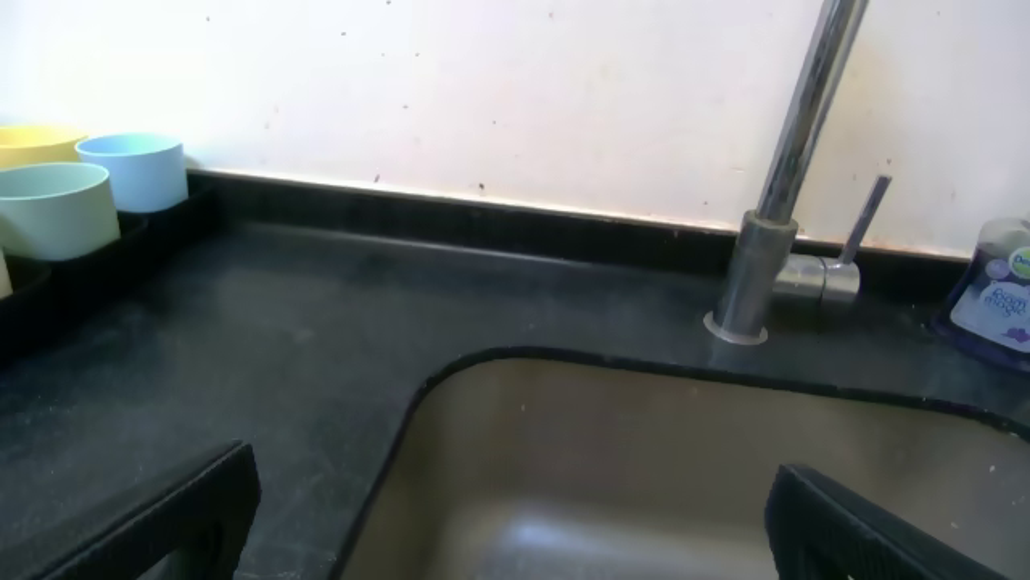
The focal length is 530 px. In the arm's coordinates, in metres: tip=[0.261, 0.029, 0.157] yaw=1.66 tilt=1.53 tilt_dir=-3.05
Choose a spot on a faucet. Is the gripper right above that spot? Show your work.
Faucet: at (770, 271)
Where the gripper would land: below the picture
Gap right in the picture: about 0.182 m
Gap up in the picture: about 0.271 m
Picture right, in the arm's axes = (cos(yaw), sin(yaw)) = (cos(1.66), sin(1.66)) = (-0.089, 0.996)
Picture up, in the arm's axes = (-sin(yaw), cos(yaw)) = (-0.996, -0.089)
Move = gap right * picture right + gap up * picture up = 0.182 * (-0.089, 0.996) + 0.271 * (-0.996, -0.089) = (-0.286, 0.157) m
Target = tip + move = (0.261, 0.029) + (-0.286, 0.157) = (-0.025, 0.186) m
Length of the move = sqrt((-0.286)^2 + 0.157^2) = 0.326 m
Lined up (within 0.02 m)? 0.326 >= 0.02, so no
